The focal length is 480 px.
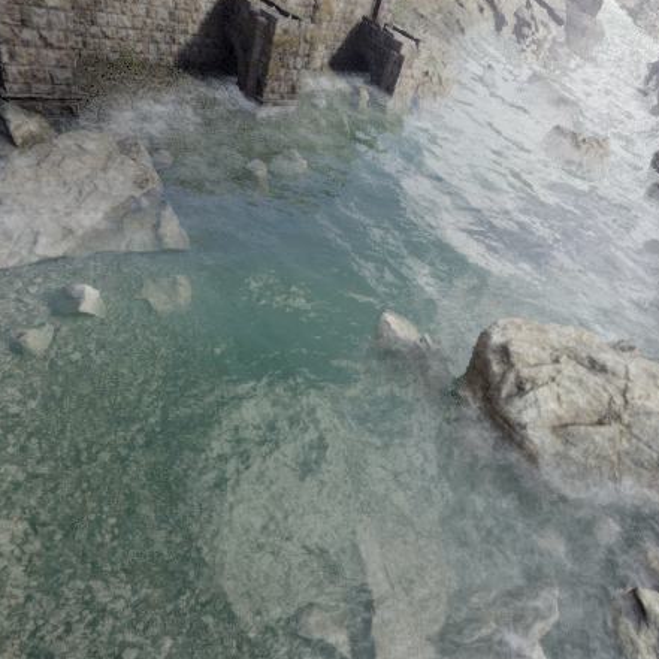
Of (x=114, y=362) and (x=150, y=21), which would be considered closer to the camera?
(x=114, y=362)

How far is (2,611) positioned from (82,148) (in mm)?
12839

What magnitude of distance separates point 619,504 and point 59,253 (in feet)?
52.1

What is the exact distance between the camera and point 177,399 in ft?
38.5

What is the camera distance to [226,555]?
939 cm

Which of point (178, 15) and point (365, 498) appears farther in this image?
point (178, 15)

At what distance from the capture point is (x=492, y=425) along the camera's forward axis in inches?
458

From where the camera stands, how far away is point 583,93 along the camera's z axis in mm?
53779

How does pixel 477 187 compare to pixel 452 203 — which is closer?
pixel 452 203

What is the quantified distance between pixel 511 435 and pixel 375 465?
3423 mm

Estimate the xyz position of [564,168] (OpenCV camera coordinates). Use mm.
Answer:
(15088, -10174, 31144)

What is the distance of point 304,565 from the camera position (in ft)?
31.5

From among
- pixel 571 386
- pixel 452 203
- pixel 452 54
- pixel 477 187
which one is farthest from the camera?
pixel 452 54

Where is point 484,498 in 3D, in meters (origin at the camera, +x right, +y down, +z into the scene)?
(4.02, 4.39, 11.84)

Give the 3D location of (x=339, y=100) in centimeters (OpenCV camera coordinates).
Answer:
(63, -1194, 2653)

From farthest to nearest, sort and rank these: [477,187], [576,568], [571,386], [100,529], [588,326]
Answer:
[477,187] > [588,326] > [571,386] > [576,568] > [100,529]

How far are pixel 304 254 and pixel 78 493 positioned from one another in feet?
35.0

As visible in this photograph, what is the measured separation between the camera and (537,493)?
37.5 ft

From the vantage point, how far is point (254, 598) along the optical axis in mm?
8893

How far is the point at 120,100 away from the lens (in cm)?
1870

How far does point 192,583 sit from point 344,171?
60.5 feet

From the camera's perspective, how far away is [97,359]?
11.8 metres

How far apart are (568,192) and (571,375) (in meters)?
20.9
